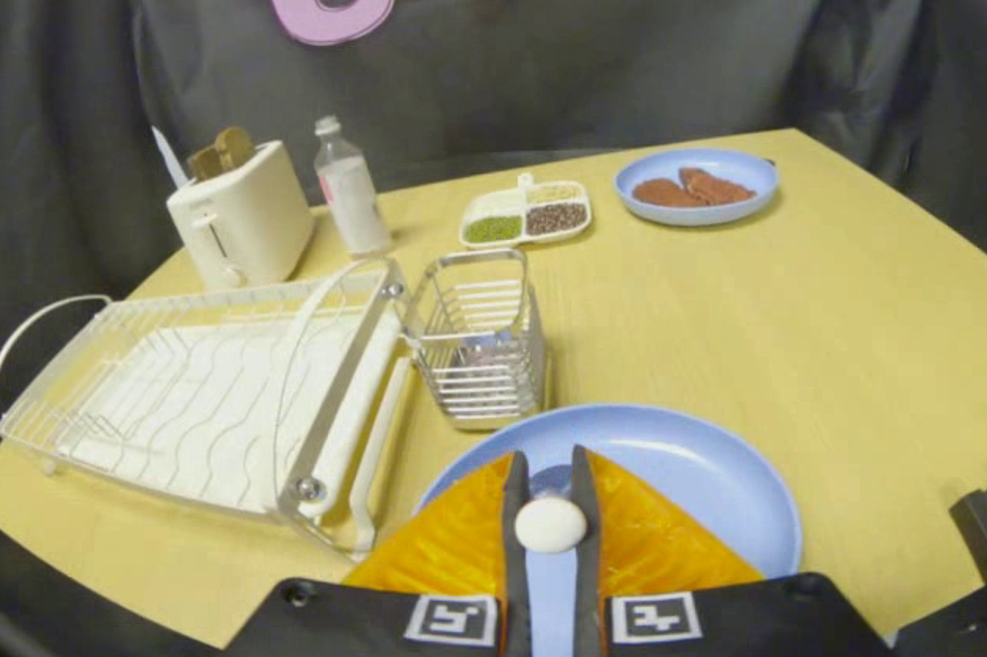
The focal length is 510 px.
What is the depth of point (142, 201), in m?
0.883
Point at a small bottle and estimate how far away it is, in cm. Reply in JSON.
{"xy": [339, 162], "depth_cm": 57.1}
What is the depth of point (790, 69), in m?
0.792
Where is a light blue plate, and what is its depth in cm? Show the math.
Position in the image: (744, 170)
Endpoints: (615, 187), (777, 187)
Size in the image = 777 - 615 = 162 px
Actual size: about 20.9 cm
Distance = focal length * actual size / size in the image = 510 * 20.9 / 162 = 65.8 cm
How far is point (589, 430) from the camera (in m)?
0.319
